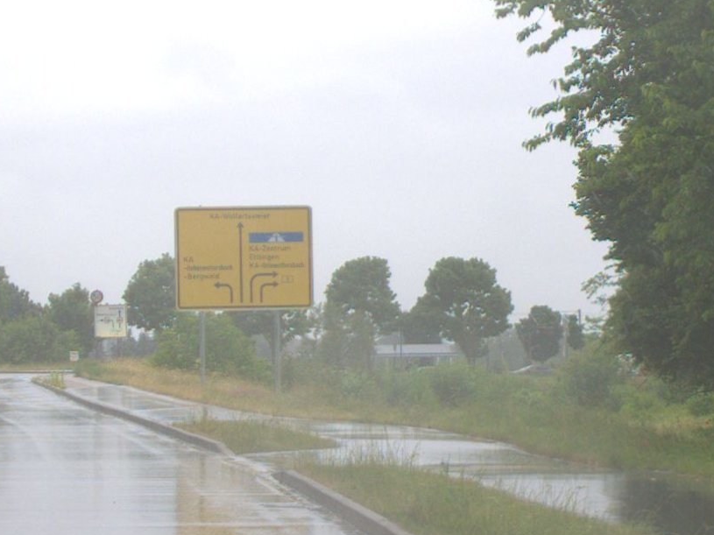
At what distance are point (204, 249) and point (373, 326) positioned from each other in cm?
487

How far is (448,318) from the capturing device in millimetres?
78842

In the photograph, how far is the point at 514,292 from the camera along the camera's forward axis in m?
78.8

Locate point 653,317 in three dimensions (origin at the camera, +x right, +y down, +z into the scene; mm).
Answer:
(5575, 933, 56612)

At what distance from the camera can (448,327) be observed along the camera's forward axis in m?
78.8

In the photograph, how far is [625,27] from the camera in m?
37.3

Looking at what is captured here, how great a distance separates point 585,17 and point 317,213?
138 ft

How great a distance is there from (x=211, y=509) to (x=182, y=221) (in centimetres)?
756

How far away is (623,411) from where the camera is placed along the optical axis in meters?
44.3

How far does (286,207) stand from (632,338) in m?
17.9

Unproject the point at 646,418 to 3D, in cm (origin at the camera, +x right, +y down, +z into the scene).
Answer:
(392, 204, 4086)

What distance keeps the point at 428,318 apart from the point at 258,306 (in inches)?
176

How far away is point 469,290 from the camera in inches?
3101

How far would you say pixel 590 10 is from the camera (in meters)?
37.3

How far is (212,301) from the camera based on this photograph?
7867 centimetres

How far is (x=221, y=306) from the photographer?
78.7 meters

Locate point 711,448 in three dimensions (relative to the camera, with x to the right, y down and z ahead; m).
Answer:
(3.93, 2.00, 33.37)
